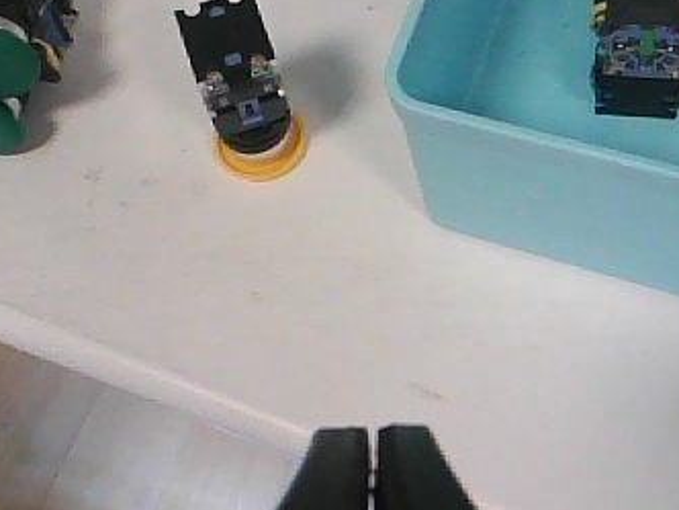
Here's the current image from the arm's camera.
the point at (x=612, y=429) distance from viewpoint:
14.3 inches
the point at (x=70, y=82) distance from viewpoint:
17.3 inches
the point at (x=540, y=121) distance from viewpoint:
16.2 inches
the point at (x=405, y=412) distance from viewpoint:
14.6 inches
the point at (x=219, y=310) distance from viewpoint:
15.4 inches
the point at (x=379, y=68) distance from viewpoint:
17.0 inches
